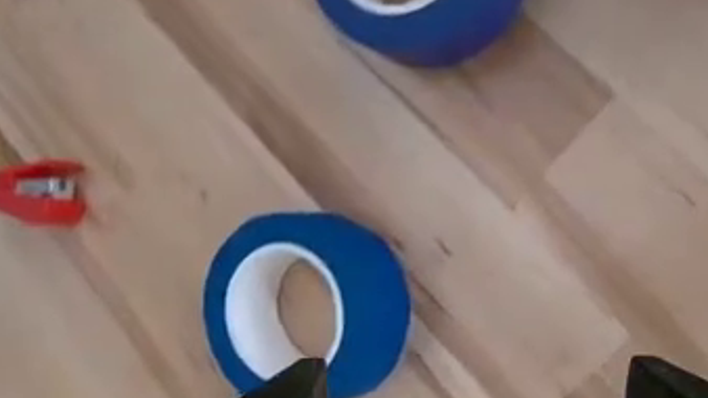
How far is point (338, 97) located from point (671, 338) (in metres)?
0.125

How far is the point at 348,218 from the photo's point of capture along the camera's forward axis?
0.221m

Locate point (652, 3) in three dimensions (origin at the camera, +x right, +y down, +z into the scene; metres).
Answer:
(0.079, -0.051, 0.177)

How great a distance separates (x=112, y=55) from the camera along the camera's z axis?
0.913 ft

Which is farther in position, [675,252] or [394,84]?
[394,84]

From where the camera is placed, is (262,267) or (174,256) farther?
(174,256)

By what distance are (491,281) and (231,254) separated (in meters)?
0.080

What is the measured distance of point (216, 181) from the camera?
0.821ft

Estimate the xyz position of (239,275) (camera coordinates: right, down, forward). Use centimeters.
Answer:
(-3.5, 2.4, 21.4)

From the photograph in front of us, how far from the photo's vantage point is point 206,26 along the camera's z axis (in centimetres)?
25.5

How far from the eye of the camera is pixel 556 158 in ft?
0.618

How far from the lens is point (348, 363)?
0.194 metres

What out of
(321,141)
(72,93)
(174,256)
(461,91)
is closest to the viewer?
(461,91)

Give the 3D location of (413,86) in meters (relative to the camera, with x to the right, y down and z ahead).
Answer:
(0.019, -0.034, 0.212)

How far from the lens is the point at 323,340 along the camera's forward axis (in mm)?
225

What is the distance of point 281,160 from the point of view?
236 mm

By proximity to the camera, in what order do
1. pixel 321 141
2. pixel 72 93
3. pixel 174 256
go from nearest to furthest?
1. pixel 321 141
2. pixel 174 256
3. pixel 72 93

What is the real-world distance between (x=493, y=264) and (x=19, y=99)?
0.220 meters

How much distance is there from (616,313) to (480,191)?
0.052 m

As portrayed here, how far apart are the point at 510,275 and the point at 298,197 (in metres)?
0.078

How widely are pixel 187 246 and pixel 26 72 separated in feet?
0.370

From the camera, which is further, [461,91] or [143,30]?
[143,30]

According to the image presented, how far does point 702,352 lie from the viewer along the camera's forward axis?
166 mm
